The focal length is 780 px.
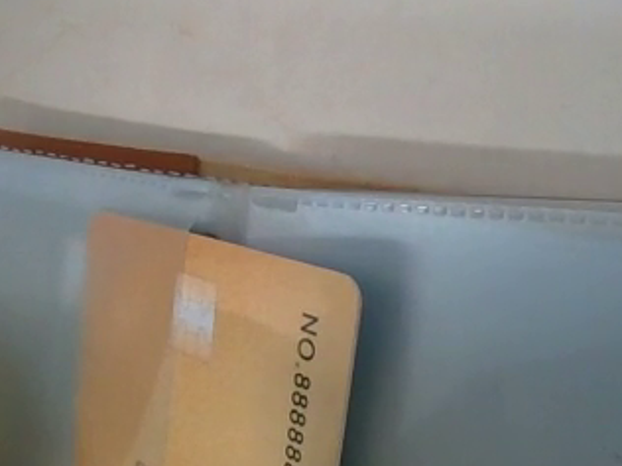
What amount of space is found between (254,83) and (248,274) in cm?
3.3

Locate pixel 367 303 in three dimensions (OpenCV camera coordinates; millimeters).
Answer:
(7, 9, 95)

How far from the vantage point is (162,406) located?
110 mm

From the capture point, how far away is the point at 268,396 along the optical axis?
9.6 centimetres

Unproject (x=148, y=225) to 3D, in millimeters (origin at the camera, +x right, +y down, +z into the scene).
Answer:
(-23, -1, 112)

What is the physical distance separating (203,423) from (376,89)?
51 mm

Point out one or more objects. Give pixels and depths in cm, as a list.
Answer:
- holder (561, 417): 8.2 cm
- card (193, 396): 10.5 cm

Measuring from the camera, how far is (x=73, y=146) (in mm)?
137

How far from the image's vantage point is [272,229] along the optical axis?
10.3 centimetres

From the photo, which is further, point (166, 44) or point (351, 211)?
point (166, 44)

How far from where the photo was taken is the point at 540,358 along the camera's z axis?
83 mm

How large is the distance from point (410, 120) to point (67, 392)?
0.070 meters

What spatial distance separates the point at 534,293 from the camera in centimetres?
8.3

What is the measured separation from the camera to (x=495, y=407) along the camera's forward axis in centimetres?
8.6

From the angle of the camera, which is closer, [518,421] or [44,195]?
[518,421]

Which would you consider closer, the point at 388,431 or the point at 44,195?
the point at 388,431

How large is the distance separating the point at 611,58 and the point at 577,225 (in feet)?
0.068

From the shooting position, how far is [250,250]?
0.324 feet
